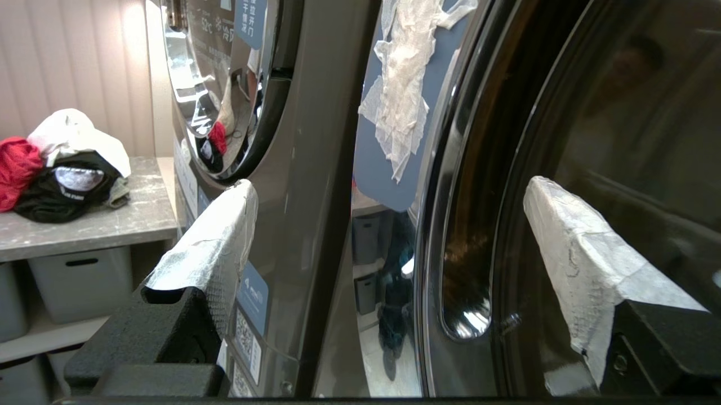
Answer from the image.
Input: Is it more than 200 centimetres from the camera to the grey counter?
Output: Nope.
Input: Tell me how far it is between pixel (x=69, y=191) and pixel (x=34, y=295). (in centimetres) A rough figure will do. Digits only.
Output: 40
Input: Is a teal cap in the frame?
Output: Nope.
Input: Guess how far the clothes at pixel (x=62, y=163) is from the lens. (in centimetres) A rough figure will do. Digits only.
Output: 100
